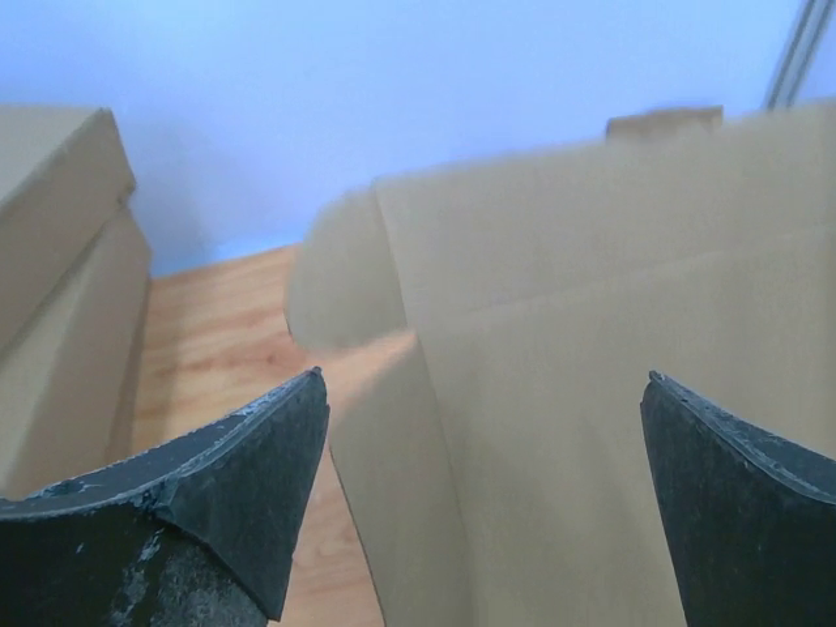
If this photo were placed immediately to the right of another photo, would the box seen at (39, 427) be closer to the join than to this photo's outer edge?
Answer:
yes
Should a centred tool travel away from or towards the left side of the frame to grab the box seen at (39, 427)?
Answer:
towards
